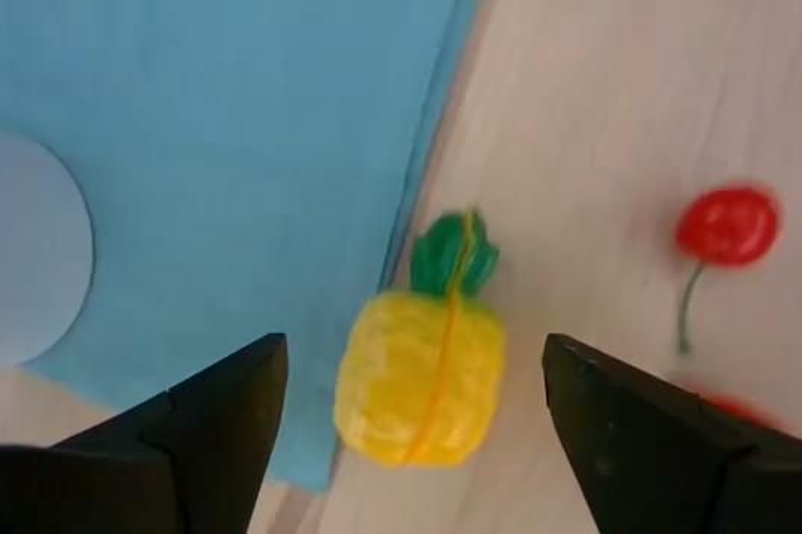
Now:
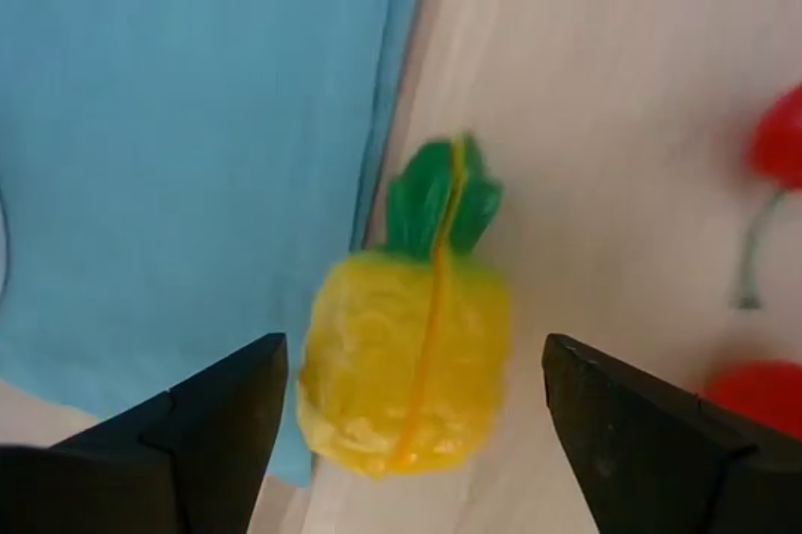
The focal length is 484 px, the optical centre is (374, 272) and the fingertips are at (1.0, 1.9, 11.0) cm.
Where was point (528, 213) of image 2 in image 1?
[519, 276]
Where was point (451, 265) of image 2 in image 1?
[461, 304]
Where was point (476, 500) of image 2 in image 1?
[471, 504]
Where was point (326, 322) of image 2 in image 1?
[366, 337]
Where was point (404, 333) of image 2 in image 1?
[424, 349]
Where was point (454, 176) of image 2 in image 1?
[465, 238]
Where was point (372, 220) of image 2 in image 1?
[396, 273]
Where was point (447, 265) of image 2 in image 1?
[458, 304]
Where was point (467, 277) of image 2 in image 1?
[473, 314]
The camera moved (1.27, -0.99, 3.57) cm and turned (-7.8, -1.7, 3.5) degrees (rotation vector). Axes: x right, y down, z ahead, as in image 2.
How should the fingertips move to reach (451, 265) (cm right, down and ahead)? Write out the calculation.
In image 1: (461, 304)
Lens distortion: small
Corrected for the turn = (461, 304) rotated by (7.8, 1.7, -3.5) degrees = (476, 232)
Disparity in y = 232 - 265 = -33 px
Pixels from centre = 232 - 272 = -40 px
Depth = (focal length * move down - pixels from centre * move ahead) / disparity = (484 * (-0.99) - (-40) * 3.57) / (-33) = (-479.16 - (-142.8)) / (-33) = -336.36 / (-33) = 10.2 cm
Right of the camera = (x - centre x) * depth / focal length = (451 - 374) * 10.2 / 484 = 1.6 cm
Down from the camera = (y - centre y) * depth / focal length = (265 - 272) * 10.2 / 484 = -0.1 cm
Offset = (right, down, depth) - fingertips = (1.6, -0.1, 10.2) - (1.0, 1.9, 11.0) = (0.6, -2.0, -0.8) cm
If I closed now, would that point be between the fingertips? no
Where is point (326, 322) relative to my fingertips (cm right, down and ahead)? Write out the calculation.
In image 1: (366, 337)
Lens distortion: small
Corrected for the turn = (366, 337) rotated by (7.8, 1.7, -3.5) degrees = (382, 271)
Disparity in x = 382 - 326 = 56 px
Pixels from centre = 382 - 374 = 8 px
Depth = (focal length * move right - pixels from centre * move ahead) / disparity = (484 * 1.27 - 8 * 3.57) / 56 = (614.68 - 28.56) / 56 = 586.12 / 56 = 10.5 cm
Right of the camera = (x - centre x) * depth / focal length = (326 - 374) * 10.5 / 484 = -1.0 cm
Down from the camera = (y - centre y) * depth / focal length = (322 - 272) * 10.5 / 484 = 1.1 cm
Offset = (right, down, depth) - fingertips = (-1.0, 1.1, 10.5) - (1.0, 1.9, 11.0) = (-2.0, -0.8, -0.5) cm
If I closed now, would that point be between the fingertips? maybe
